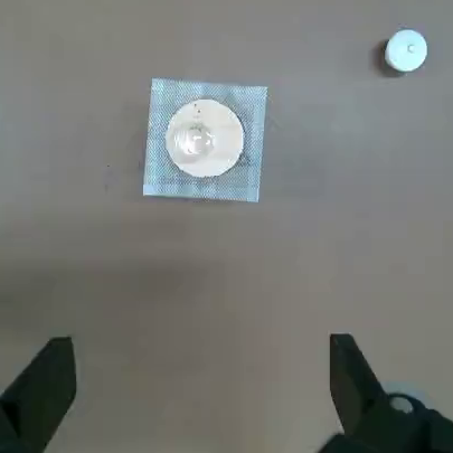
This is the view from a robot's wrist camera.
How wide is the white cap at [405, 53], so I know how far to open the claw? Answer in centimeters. Around 5 cm across.
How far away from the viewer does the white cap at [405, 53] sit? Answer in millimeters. Roughly 548 mm.
